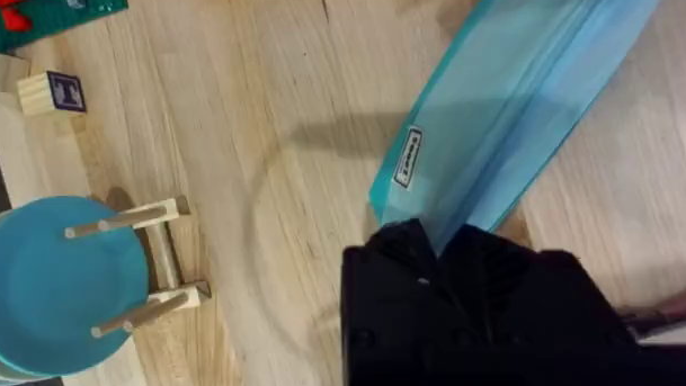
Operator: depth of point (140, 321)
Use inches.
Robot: Maybe 10.2 inches.
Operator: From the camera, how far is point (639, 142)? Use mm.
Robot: Looks like 246 millimeters.
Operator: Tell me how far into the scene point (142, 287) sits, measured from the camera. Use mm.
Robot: That's 309 millimeters.
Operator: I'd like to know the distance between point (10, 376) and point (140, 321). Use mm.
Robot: Around 73 millimeters, point to point.
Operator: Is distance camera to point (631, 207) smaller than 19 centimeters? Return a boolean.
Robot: false
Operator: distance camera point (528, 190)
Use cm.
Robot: It's 26.2 centimeters away.
